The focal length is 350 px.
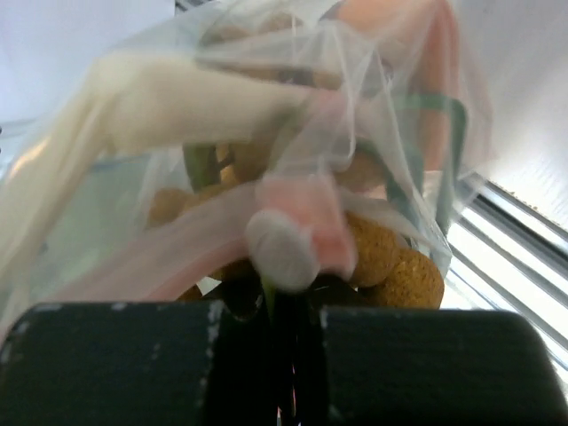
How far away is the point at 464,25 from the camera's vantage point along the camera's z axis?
248 millimetres

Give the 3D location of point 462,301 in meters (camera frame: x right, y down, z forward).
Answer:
(0.160, 0.079, 0.315)

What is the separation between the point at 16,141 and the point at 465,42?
409 millimetres

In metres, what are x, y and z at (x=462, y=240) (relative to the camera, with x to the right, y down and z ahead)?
(0.150, 0.022, 0.296)

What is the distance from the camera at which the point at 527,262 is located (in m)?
0.262

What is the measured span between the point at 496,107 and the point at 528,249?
0.109 m

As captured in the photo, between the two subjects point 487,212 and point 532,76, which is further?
point 487,212

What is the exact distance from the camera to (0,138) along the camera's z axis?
0.333 metres

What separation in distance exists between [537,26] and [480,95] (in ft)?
0.160

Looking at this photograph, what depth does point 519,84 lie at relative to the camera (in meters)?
0.234

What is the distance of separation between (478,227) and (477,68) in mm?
123

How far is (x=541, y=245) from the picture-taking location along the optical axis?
0.827ft

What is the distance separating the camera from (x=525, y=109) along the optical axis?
23.6 centimetres

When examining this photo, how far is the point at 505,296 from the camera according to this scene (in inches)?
11.11

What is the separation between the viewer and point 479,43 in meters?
0.245

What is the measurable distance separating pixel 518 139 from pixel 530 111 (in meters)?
0.020

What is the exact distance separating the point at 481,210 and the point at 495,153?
48 millimetres

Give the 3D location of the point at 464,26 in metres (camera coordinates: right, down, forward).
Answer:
(0.128, -0.137, 0.248)

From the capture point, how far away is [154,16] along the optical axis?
56.5cm
